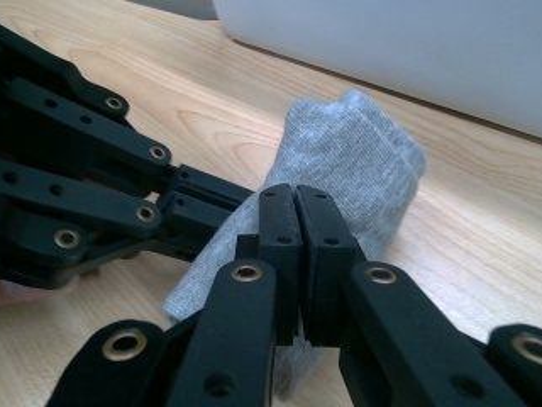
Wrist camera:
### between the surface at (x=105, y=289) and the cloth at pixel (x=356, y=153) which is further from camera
The surface at (x=105, y=289)

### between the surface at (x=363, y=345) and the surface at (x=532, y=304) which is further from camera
The surface at (x=532, y=304)

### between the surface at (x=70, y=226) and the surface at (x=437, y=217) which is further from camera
The surface at (x=437, y=217)

